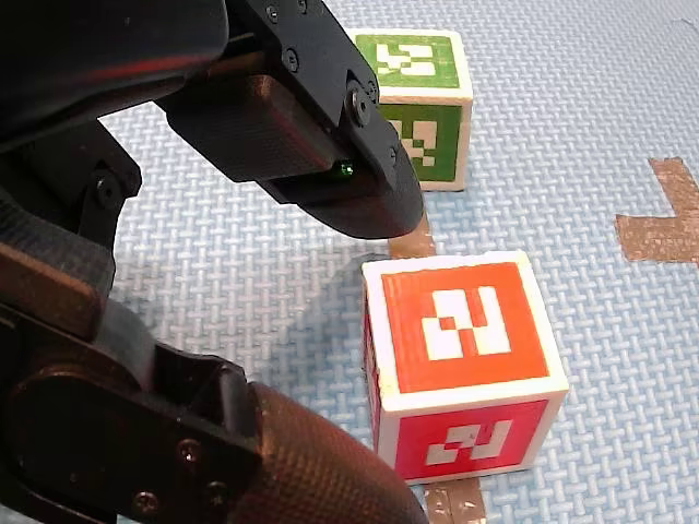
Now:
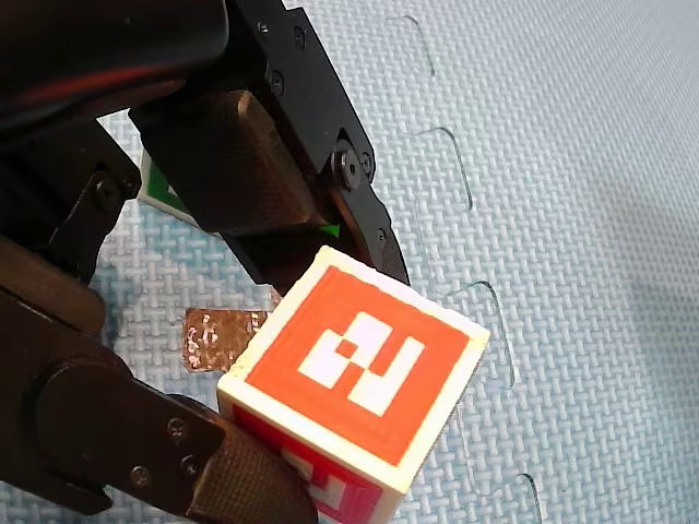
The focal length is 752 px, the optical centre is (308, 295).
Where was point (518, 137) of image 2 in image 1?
out of view
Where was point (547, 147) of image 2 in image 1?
out of view
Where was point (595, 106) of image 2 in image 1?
out of view
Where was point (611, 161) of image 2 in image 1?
out of view
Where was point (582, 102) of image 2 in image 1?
out of view
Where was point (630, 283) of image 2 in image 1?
out of view
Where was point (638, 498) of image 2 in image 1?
out of view
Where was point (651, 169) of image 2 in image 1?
out of view
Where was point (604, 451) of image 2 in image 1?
out of view
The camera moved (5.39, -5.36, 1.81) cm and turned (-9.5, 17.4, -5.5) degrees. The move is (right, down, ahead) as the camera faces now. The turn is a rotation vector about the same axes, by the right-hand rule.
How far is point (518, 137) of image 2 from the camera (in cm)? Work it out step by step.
Match in image 1: out of view, so can't triangulate
Depth by eye ≈ 24.9 cm
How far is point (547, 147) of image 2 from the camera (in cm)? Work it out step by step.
Match in image 1: out of view, so can't triangulate
Depth by eye ≈ 25.1 cm
